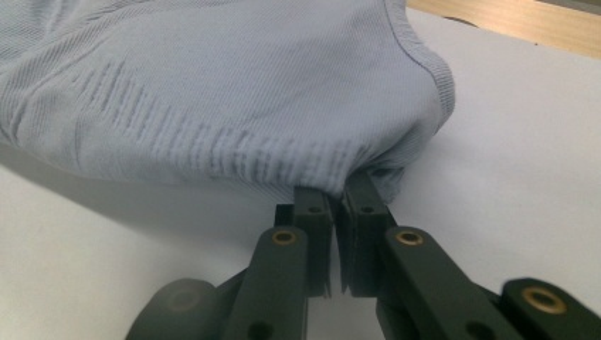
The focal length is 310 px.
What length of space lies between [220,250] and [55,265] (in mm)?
61

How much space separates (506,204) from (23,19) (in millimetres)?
201

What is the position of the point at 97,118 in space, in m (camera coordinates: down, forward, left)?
(-0.015, 0.088, 0.059)

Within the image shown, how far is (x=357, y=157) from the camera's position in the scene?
0.089 metres

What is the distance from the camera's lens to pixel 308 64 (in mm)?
94

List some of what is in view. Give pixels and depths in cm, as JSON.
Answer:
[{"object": "hem", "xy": [323, 170], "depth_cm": 8.6}]

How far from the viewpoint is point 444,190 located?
13.3cm

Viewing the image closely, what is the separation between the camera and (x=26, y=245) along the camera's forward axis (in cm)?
11.8

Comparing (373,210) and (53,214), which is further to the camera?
(53,214)

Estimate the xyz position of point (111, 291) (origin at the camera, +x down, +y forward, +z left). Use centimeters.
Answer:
(4.4, 11.0, 6.8)

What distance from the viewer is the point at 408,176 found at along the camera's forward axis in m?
0.137

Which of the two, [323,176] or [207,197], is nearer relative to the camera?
[323,176]

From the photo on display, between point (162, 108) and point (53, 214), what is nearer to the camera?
point (162, 108)

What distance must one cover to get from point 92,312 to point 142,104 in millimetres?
75

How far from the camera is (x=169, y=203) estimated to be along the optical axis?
12.9 centimetres

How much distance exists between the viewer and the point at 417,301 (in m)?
0.056

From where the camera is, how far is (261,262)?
2.47 inches

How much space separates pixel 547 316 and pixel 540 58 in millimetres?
188
